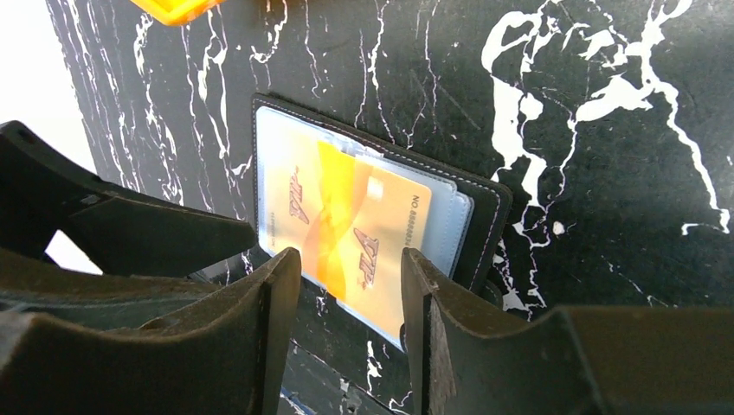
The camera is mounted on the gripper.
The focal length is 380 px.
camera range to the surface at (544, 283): 141 mm
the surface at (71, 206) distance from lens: 171 mm
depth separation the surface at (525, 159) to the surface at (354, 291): 70 mm
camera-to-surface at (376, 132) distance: 173 mm
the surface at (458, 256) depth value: 155 mm
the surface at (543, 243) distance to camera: 137 mm
